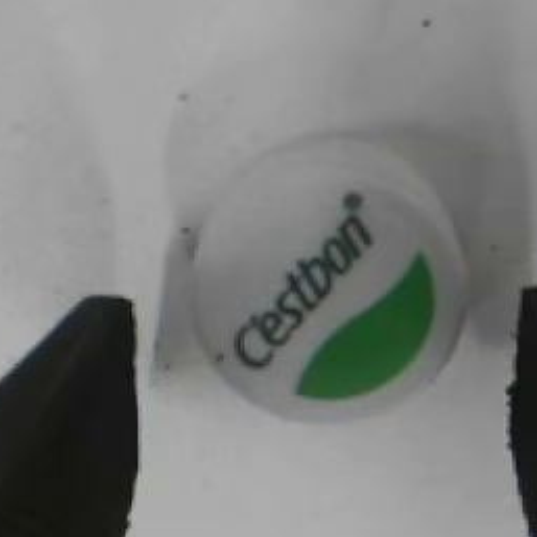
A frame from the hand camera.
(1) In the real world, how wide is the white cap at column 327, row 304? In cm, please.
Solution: Approximately 2.9 cm.
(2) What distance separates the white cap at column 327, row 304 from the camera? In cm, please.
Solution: Approximately 10.6 cm.
